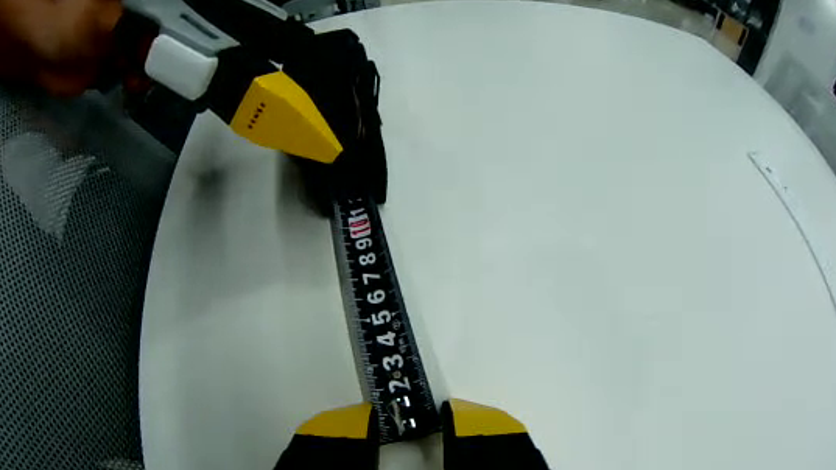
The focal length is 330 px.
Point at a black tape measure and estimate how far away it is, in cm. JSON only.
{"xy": [385, 349], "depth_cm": 12.3}
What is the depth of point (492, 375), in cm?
13.1
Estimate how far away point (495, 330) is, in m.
0.142
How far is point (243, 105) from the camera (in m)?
0.113
